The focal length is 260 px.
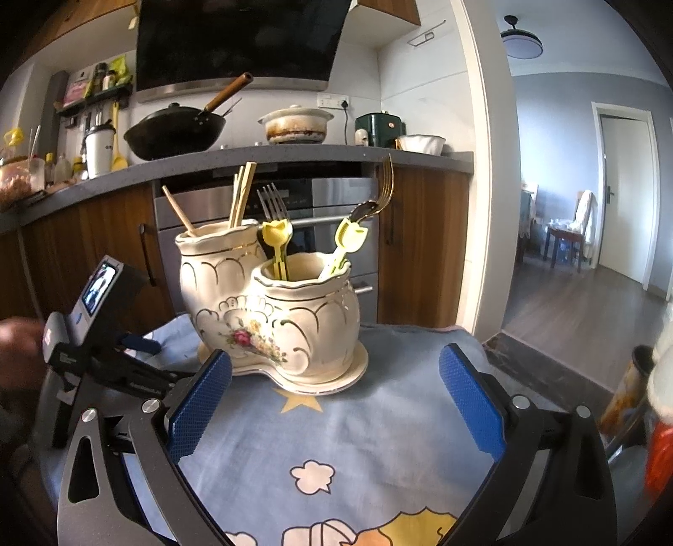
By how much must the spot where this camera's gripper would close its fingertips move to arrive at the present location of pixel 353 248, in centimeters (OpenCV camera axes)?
(1.2, -6.0, 7.9)

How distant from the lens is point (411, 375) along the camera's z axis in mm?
238

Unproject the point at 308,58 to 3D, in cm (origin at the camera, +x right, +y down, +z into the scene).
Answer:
(-12.9, -98.8, 84.4)

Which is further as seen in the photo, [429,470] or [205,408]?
[429,470]

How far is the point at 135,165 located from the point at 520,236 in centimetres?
292.0

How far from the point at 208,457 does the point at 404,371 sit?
20.0cm

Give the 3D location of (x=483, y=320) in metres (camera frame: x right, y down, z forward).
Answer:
(0.647, 0.188, 1.005)

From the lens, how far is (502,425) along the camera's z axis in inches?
2.34

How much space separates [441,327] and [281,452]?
1006 millimetres

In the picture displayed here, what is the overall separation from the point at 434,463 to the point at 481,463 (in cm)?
3.8

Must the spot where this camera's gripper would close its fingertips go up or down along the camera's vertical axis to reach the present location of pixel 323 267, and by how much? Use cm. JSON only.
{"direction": "up", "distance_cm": 4.6}

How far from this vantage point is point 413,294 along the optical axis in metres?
0.896

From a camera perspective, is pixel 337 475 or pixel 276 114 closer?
pixel 337 475

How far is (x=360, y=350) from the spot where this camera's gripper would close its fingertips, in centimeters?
13.1

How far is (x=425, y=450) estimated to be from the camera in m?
0.157

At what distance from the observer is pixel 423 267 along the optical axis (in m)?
0.878

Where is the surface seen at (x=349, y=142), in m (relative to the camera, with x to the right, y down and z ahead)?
(0.064, -0.693, 1.189)

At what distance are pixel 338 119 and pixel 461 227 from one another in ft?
2.610

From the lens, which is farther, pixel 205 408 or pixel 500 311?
pixel 500 311

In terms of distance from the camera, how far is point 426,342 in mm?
283

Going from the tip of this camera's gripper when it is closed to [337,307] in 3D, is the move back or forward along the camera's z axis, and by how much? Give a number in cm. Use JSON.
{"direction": "forward", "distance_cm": 6.9}

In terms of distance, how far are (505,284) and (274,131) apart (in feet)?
3.772

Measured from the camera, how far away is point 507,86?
69.1cm

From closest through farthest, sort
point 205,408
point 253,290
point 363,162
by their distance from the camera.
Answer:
point 205,408 → point 253,290 → point 363,162

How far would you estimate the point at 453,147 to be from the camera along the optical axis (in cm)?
88.2

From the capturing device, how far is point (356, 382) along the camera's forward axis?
23.7 cm

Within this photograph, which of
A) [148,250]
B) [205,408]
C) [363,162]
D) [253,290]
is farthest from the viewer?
[363,162]
